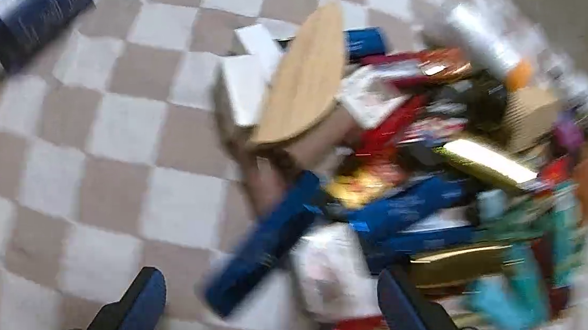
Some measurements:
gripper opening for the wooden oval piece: 3 cm.
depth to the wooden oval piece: 14 cm.
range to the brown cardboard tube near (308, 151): 15 cm.
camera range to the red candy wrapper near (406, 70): 18 cm.
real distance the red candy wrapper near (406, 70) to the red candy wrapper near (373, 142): 7 cm.
